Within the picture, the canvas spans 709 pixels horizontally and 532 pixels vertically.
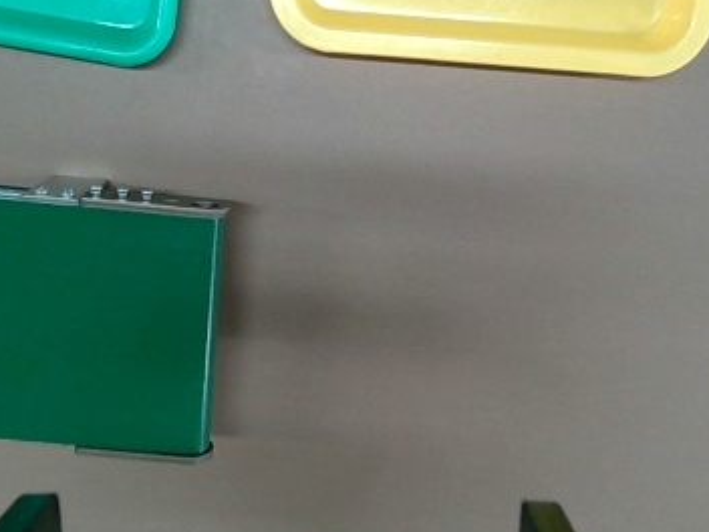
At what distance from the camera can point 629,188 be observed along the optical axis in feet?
1.68

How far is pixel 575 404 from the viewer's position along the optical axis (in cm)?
55.5

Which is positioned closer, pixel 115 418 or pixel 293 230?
pixel 115 418

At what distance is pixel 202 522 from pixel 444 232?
276 millimetres

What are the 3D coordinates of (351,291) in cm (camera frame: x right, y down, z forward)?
(-0.2, 1.6, 52.7)

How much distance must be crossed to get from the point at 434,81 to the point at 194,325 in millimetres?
211

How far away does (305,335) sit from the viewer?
535 mm

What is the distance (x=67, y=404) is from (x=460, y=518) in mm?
292

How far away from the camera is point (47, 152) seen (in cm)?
49.5

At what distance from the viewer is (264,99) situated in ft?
1.61

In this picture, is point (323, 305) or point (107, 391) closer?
point (107, 391)

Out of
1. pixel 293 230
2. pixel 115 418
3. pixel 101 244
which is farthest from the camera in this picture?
pixel 293 230

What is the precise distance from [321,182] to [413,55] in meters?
0.10

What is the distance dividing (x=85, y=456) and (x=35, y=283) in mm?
166

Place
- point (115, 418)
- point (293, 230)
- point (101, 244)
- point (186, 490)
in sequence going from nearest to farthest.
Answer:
point (101, 244) < point (115, 418) < point (293, 230) < point (186, 490)

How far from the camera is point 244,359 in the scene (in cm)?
53.9

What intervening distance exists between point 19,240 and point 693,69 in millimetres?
425

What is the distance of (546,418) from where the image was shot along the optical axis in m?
0.56

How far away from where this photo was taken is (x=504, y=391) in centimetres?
55.1

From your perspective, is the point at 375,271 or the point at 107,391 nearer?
the point at 107,391

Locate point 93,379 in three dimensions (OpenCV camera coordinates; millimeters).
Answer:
(-156, 68, 467)

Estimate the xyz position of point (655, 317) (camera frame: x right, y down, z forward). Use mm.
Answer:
(207, 35, 538)

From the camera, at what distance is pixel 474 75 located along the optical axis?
1.602 feet
